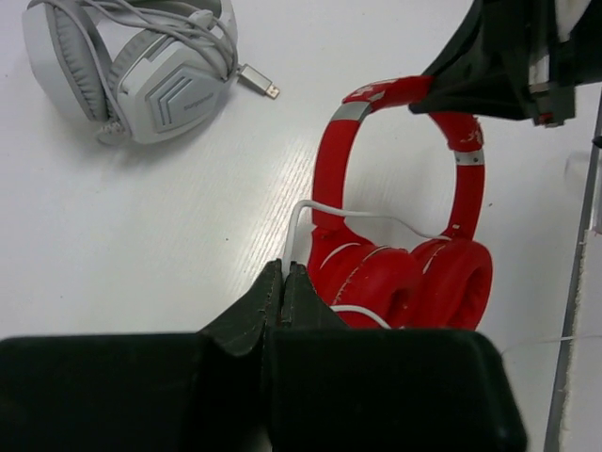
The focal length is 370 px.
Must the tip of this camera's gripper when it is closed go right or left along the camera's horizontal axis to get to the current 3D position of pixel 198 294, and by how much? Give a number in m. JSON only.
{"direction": "left", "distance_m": 0.094}

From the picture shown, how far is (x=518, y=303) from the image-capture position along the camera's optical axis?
0.39m

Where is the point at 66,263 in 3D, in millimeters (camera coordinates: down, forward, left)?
(34, 339, 221)

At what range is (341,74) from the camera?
0.43m

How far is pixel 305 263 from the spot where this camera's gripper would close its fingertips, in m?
0.22

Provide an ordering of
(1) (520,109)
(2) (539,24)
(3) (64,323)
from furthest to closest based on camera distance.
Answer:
1. (3) (64,323)
2. (1) (520,109)
3. (2) (539,24)

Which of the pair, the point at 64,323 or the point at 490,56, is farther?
the point at 64,323

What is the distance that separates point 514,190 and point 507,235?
0.06 meters

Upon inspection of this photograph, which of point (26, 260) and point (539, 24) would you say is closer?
point (539, 24)

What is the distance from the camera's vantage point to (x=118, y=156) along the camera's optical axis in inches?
14.56

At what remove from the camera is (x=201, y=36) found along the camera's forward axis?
0.32 metres

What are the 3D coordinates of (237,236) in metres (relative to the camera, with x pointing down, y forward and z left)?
(0.010, 0.367, 0.067)

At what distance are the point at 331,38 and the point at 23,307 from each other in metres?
0.43

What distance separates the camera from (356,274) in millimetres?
209

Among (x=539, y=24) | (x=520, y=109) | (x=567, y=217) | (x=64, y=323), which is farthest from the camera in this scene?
(x=567, y=217)

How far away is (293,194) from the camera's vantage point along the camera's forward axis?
1.266 ft

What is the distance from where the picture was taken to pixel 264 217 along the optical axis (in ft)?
1.23

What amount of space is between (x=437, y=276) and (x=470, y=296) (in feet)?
0.15

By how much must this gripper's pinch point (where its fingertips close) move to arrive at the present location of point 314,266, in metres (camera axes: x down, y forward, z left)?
(0.007, 0.080, -0.013)

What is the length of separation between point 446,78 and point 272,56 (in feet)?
0.84

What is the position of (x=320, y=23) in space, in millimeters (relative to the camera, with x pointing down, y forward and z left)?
(-246, 444, -19)

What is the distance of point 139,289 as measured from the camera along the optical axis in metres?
0.34

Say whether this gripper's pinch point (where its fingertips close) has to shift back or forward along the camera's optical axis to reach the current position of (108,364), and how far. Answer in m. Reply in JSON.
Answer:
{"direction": "back", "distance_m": 0.117}

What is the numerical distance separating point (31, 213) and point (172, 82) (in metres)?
0.19

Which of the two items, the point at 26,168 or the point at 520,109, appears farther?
the point at 26,168

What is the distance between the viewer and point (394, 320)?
23.9cm

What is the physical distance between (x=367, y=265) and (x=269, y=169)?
21.0 cm
